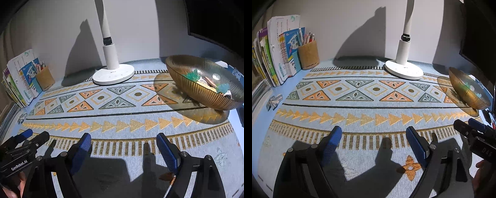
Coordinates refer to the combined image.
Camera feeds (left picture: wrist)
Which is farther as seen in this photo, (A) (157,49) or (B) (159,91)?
(A) (157,49)

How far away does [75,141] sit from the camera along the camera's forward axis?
0.517 ft

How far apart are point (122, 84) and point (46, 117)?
0.881ft

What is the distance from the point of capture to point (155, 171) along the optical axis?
3.87 inches

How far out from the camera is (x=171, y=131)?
143mm

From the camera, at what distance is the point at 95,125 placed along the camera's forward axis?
183mm

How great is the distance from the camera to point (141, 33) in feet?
1.07

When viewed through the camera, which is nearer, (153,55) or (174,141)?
(174,141)

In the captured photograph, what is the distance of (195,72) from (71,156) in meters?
0.27

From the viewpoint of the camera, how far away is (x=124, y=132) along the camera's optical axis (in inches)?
6.34

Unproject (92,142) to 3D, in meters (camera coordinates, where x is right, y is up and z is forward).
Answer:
(-0.053, -0.077, 0.152)

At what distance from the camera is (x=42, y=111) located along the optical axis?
0.867ft

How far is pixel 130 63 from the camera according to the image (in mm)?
414

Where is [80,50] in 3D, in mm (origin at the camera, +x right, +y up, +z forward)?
(-197, 236, 385)

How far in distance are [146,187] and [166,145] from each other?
7.1cm

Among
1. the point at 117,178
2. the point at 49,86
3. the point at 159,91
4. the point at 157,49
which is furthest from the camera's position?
the point at 49,86

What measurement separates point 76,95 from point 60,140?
0.17m

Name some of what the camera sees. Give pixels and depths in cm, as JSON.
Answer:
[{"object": "ribbed gold bowl", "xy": [192, 90], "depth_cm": 14.3}]
